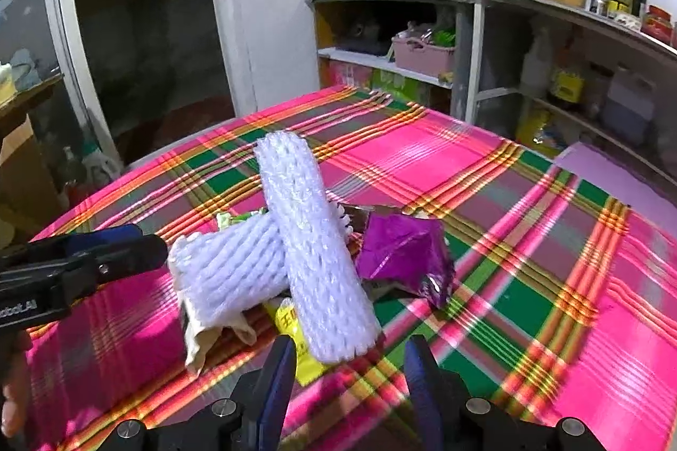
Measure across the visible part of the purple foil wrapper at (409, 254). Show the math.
Real size ≈ 5.7 cm
Edges: (362, 239), (453, 269)
Size in the image = √((453 - 362)² + (269 - 239)²) = 96 px
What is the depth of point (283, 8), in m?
0.975
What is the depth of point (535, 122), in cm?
95.3
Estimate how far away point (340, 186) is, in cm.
29.5
